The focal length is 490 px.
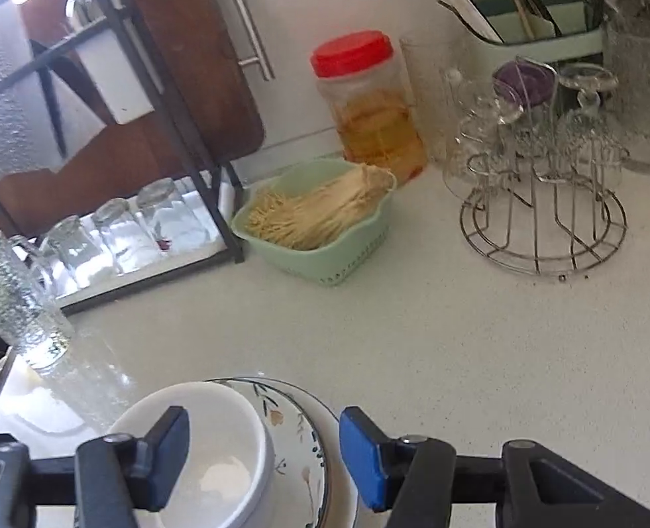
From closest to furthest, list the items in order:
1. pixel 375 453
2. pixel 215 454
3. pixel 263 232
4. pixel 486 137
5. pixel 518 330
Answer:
pixel 375 453 < pixel 215 454 < pixel 518 330 < pixel 486 137 < pixel 263 232

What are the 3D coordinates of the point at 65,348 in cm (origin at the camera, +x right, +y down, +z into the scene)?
(-29.7, 9.5, 50.3)

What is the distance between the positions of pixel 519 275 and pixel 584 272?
6.0 cm

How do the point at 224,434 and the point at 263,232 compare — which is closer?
the point at 224,434

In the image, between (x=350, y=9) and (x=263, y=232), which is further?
(x=350, y=9)

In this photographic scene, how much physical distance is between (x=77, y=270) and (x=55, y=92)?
26.4cm

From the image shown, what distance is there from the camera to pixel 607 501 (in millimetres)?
63

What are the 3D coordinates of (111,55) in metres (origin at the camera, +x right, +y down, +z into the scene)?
(-0.185, -0.192, 0.384)

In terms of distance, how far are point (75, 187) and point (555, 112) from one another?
54.2 centimetres

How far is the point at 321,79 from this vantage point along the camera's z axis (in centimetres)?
50.5

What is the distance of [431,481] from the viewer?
0.077m

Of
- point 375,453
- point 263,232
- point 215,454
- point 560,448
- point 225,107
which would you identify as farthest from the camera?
point 225,107

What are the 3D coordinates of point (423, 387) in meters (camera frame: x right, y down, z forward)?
(0.074, 0.090, 0.349)

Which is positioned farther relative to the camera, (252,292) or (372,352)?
(252,292)

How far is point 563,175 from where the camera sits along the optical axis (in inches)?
18.24

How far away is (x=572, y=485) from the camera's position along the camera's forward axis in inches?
2.86

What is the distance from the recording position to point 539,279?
15.52 inches

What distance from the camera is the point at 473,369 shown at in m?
0.348

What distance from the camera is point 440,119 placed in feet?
1.702

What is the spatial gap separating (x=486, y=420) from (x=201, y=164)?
0.401 metres

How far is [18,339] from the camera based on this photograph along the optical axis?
0.466m

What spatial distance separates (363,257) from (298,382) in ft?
0.453

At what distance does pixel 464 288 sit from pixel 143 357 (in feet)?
1.027
